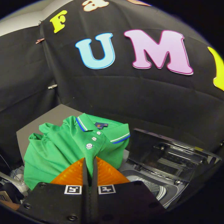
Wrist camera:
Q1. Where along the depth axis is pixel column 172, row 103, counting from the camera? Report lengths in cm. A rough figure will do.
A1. ~59 cm

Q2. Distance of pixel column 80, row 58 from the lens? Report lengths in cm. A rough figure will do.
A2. ~72 cm

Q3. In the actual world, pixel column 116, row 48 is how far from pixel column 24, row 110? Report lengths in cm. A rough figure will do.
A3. ~118 cm

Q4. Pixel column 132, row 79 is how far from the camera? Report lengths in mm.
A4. ~649 mm

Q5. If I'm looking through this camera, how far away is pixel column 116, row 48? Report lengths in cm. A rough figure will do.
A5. ~54 cm

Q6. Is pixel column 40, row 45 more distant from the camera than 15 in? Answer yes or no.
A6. yes

